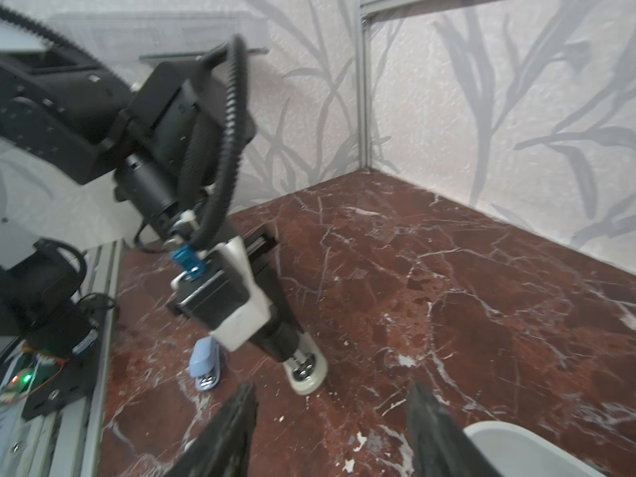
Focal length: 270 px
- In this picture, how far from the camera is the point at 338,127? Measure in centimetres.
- 83.2 centimetres
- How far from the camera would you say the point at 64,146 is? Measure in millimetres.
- 195 millimetres
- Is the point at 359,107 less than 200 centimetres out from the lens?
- yes
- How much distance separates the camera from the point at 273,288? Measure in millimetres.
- 239 millimetres
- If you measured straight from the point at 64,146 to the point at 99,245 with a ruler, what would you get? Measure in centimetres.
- 58.8 centimetres
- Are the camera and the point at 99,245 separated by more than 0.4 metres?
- yes
